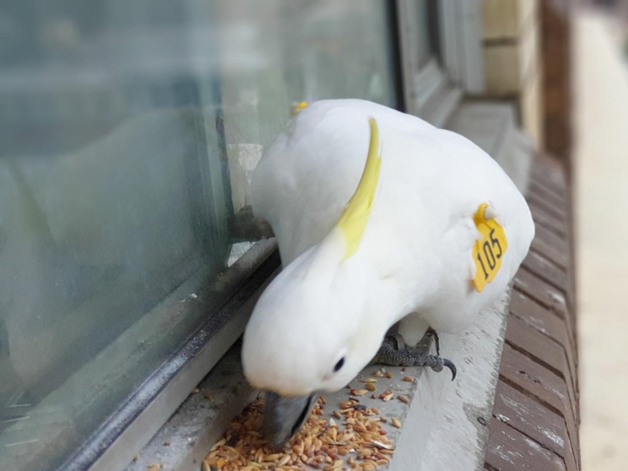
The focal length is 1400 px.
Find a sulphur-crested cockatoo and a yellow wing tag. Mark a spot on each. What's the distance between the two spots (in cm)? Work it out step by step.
Sulphur-crested cockatoo: at (370, 248), depth ≈ 74.0 cm
Yellow wing tag: at (487, 248), depth ≈ 81.3 cm
Gap in the image plane ≈ 6.6 cm
Depth gap = 81.3 − 74.0 = 7.3 cm
Distance = √(gap in the image plane² + depth gap²) = √(6.6² + 7.3²) = 9.8 cm
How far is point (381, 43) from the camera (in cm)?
121.2
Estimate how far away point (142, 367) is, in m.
0.773
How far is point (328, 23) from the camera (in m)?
1.084
